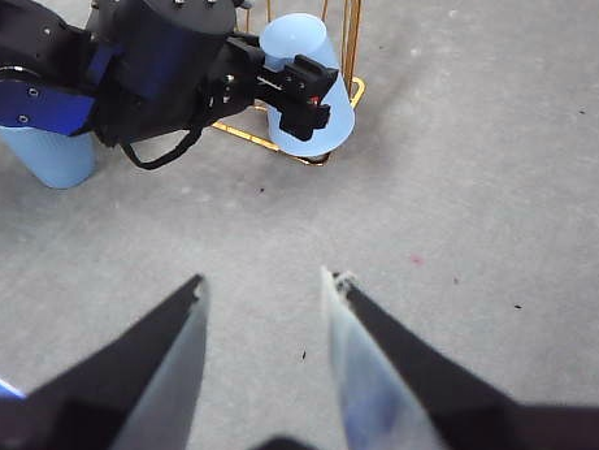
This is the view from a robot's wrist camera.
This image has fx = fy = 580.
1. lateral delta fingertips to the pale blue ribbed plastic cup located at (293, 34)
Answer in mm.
14 mm right
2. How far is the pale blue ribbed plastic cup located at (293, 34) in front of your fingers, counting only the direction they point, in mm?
368 mm
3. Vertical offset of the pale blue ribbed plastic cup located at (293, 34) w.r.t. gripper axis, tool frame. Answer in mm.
8 mm up
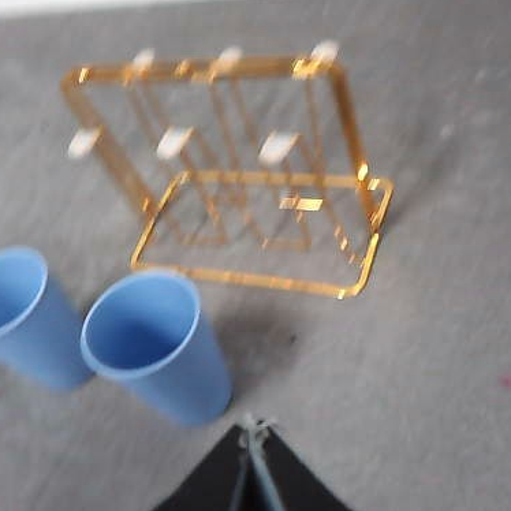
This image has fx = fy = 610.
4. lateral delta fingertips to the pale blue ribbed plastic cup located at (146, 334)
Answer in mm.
83 mm left
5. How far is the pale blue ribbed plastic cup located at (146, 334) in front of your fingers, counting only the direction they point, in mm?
321 mm
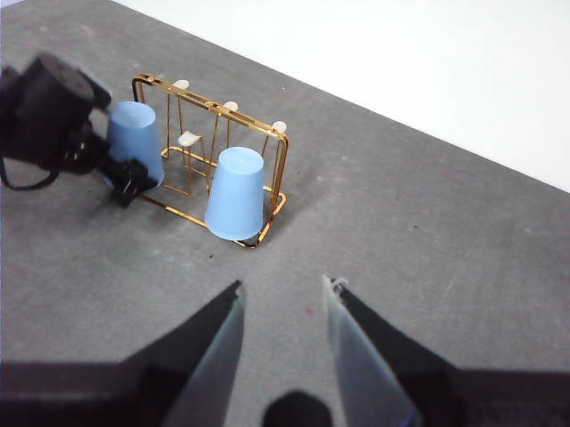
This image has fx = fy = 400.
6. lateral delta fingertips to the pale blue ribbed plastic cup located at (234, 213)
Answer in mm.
74 mm left
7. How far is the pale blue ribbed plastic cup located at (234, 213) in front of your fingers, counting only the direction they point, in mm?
375 mm
